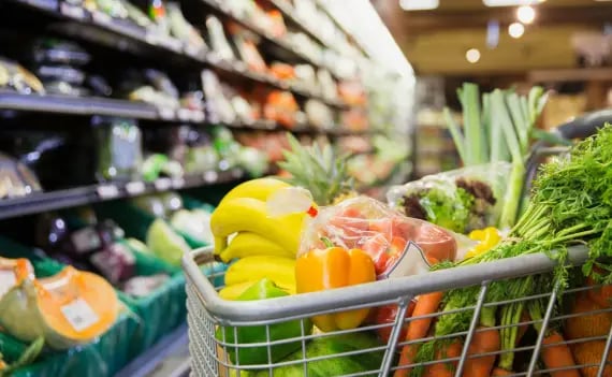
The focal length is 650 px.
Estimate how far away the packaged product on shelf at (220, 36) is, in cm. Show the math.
Edge pixels: (208, 15), (226, 59)
True span ≈ 30.5 cm
Span in the image = √((226 − 208)² + (59 − 15)²) = 48 px
Distance from the camera = focal length × true span ÷ span in the image = 650 × 30.5 ÷ 48 = 413.0 cm
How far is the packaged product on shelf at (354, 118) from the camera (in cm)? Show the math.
Edge pixels: (340, 119), (368, 119)
True span ≈ 33.9 cm
Span in the image = 368 − 340 = 28 px
Distance from the camera = focal length × true span ÷ span in the image = 650 × 33.9 ÷ 28 = 787.0 cm
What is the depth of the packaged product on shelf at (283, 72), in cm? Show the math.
Edge pixels: (268, 68), (295, 74)
True span ≈ 22.5 cm
Span in the image = √((295 − 268)² + (74 − 68)²) = 28 px
Distance from the camera = focal length × true span ÷ span in the image = 650 × 22.5 ÷ 28 = 522.3 cm
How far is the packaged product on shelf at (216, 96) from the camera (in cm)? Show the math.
Edge pixels: (201, 70), (227, 123)
True span ≈ 36.2 cm
Span in the image = √((227 − 201)² + (123 − 70)²) = 59 px
Distance from the camera = focal length × true span ÷ span in the image = 650 × 36.2 ÷ 59 = 398.8 cm
